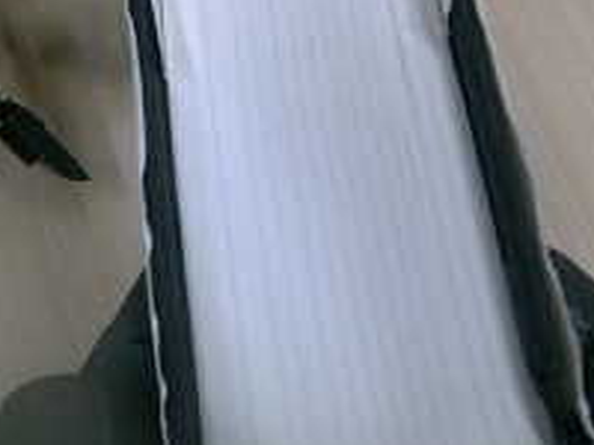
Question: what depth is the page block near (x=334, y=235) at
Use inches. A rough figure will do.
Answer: 3 in

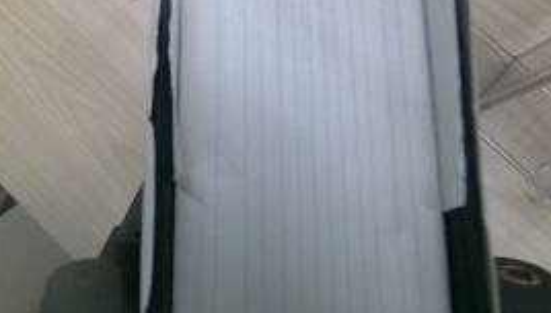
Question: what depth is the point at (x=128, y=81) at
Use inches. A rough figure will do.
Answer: 11 in

